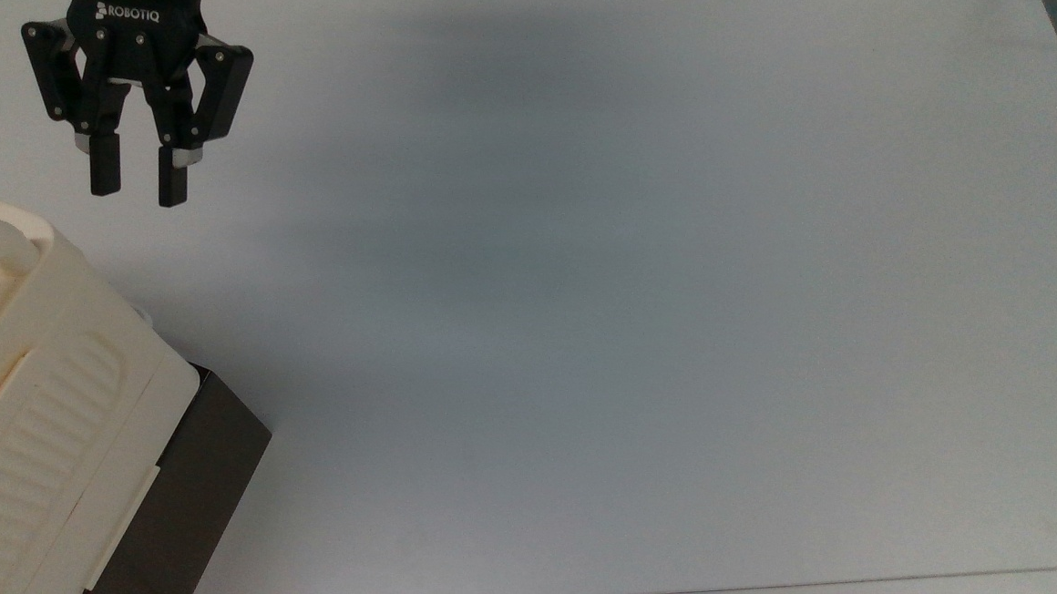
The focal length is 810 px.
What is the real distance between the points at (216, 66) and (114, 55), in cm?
6.6
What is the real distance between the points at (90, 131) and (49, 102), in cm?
3.0
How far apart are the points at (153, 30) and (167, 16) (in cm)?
1.2
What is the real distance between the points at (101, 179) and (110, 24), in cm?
9.7
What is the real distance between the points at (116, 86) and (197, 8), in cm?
7.6
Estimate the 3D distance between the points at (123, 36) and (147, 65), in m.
0.024
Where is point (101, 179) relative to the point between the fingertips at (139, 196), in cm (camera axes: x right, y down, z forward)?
-2.1, -1.0, -0.6
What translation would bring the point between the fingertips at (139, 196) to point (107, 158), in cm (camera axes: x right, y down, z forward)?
-1.9, -2.3, -0.4
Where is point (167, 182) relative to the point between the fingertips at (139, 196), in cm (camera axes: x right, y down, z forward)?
2.5, -0.7, -1.8
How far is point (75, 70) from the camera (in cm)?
50.9
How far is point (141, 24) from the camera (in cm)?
47.5
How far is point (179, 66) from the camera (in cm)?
48.3
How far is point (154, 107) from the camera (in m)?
0.484
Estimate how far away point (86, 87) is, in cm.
48.6
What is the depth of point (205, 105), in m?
0.481
